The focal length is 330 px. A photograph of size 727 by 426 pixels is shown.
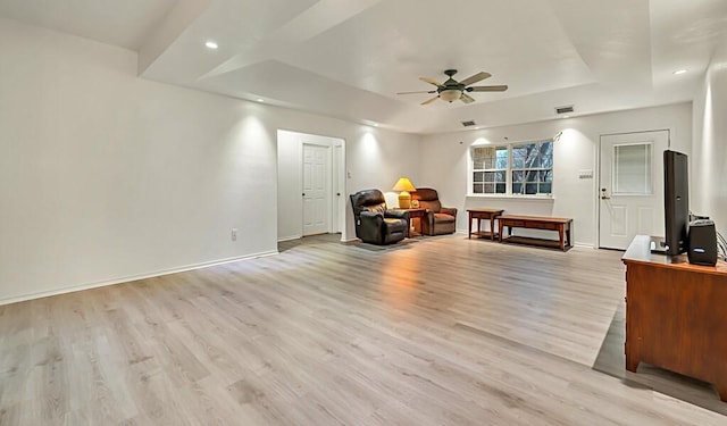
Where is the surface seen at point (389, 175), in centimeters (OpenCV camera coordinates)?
(60, -88, 777)

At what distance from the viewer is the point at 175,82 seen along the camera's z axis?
4.22 m

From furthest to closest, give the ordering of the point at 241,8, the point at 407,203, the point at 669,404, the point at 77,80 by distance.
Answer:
the point at 407,203, the point at 77,80, the point at 241,8, the point at 669,404

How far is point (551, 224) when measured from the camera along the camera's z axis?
602 cm

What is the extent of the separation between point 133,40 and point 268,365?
3803 mm

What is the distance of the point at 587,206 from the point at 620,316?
3.99 metres

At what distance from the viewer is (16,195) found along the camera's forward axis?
3.28m

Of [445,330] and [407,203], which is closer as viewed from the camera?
[445,330]

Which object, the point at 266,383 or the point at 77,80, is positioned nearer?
the point at 266,383

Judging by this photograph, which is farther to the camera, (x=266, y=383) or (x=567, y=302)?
(x=567, y=302)

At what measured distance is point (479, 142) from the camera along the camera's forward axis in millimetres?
7652

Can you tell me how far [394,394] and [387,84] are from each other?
447cm

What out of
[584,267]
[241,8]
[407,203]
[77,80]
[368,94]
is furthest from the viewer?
[407,203]

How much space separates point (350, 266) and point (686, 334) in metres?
3.53

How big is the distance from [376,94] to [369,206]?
2.20m

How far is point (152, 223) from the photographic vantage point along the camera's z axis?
4207 millimetres

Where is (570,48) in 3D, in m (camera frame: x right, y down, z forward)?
(2.33, -1.85, 3.70)

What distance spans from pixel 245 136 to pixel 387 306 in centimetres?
351

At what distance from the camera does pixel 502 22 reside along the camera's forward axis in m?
3.13

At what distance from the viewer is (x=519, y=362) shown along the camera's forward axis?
85.3 inches

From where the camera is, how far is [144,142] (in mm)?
4094

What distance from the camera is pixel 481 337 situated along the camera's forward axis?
2.52m

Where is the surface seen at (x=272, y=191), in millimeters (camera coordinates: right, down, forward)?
(-1531, -361, 5516)
